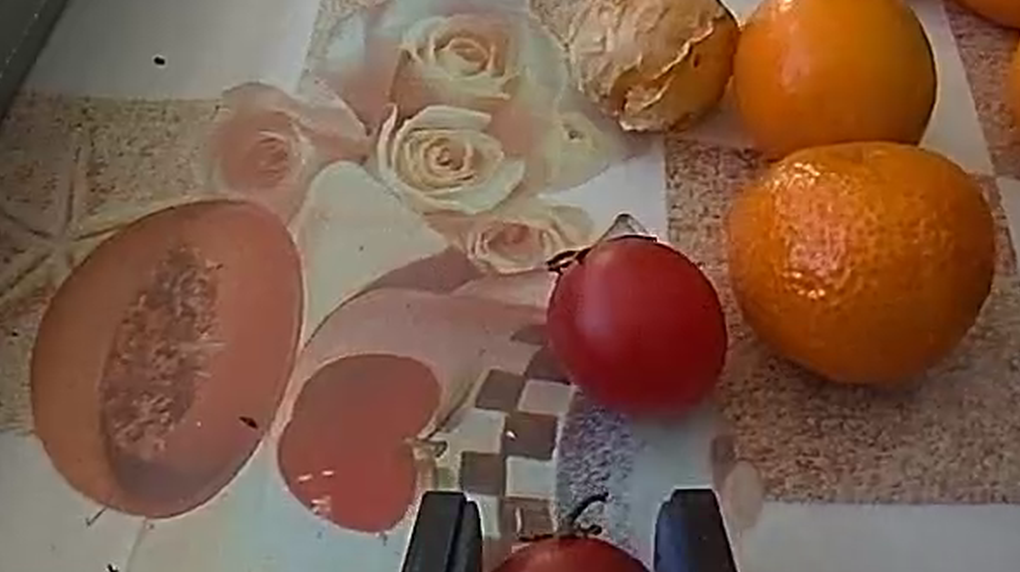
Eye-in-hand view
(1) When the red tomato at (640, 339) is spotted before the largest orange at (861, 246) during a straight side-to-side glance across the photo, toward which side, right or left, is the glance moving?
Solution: right
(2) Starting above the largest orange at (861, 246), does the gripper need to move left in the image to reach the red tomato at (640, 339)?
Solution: yes
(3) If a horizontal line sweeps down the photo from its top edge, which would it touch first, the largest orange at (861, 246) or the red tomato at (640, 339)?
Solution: the largest orange
